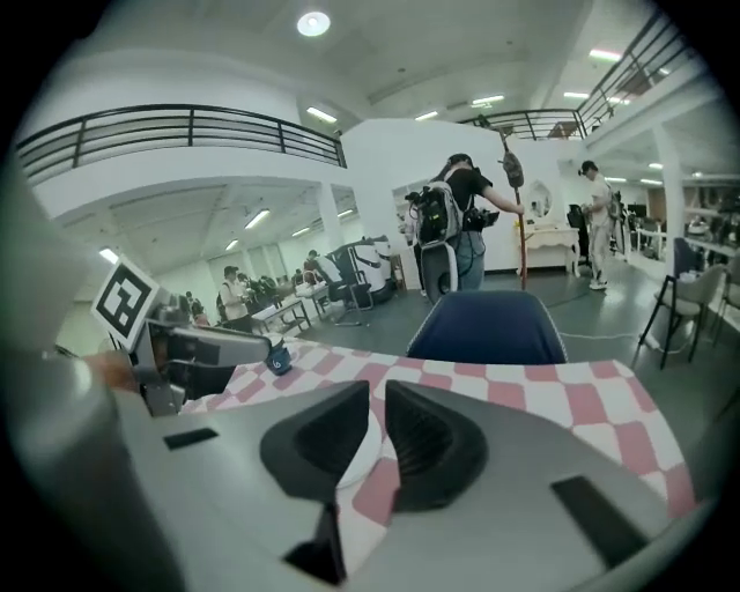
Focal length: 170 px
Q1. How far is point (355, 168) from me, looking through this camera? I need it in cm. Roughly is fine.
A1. 328 centimetres

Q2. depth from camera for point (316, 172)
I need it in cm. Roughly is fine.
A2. 270 centimetres

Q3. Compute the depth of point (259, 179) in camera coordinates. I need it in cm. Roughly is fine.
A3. 199 centimetres

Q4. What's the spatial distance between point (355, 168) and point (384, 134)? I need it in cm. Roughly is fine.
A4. 93 centimetres

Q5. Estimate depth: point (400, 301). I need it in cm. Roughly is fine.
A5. 278 centimetres

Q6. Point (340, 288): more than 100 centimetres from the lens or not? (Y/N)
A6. Y

